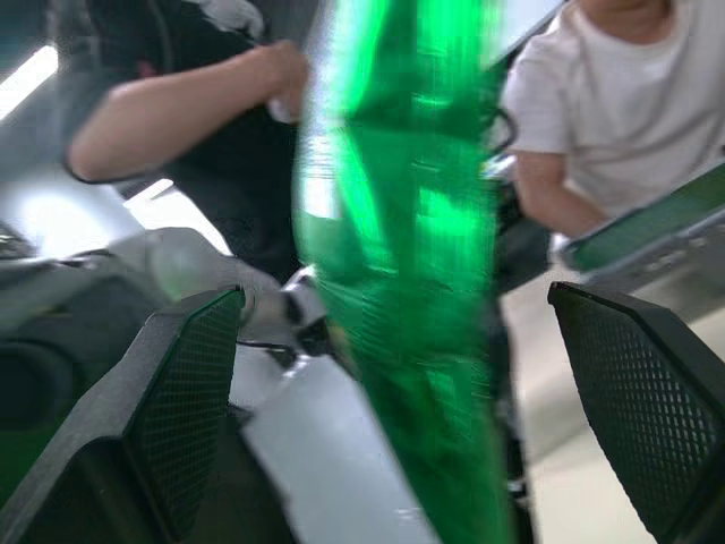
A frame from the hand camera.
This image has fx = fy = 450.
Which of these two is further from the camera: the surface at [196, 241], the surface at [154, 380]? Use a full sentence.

Of the surface at [196, 241] and the surface at [154, 380], the camera is farther from the surface at [196, 241].

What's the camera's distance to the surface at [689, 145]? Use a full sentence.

Relative to the camera, the surface at [689, 145] sits at a depth of 82.8 cm.

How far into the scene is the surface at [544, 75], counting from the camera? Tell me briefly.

The surface at [544, 75] is at a depth of 80.1 cm.

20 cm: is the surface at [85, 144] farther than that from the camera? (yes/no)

Yes

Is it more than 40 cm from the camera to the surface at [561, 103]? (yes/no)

Yes

